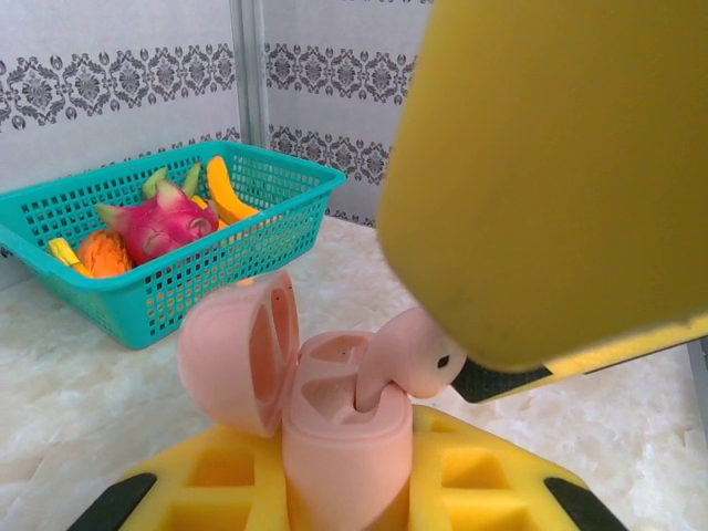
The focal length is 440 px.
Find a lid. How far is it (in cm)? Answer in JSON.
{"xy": [239, 334], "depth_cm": 6.0}
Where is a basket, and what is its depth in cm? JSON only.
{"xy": [141, 304], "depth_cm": 38.4}
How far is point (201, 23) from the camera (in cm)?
64.2
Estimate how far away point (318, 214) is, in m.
0.563
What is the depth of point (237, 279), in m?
0.491
